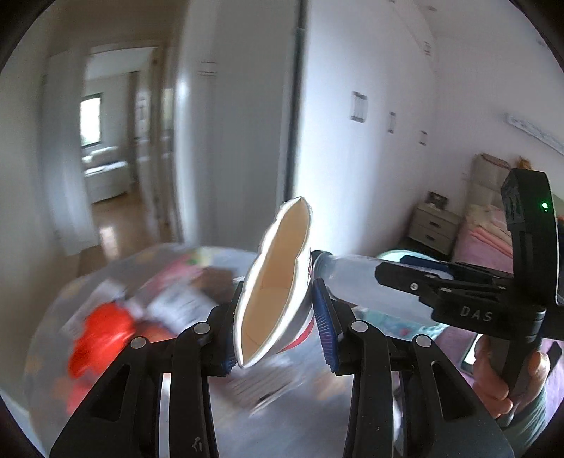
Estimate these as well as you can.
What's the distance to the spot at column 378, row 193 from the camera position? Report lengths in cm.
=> 116 centimeters
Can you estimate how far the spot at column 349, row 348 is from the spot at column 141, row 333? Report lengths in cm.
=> 25 centimeters
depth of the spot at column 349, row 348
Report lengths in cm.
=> 7 centimeters
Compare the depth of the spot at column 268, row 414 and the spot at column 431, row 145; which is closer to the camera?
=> the spot at column 268, row 414
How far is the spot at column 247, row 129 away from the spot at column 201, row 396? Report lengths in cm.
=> 81 centimeters
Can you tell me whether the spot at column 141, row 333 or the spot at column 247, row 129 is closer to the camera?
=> the spot at column 141, row 333
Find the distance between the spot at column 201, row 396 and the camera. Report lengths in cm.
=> 4 centimeters
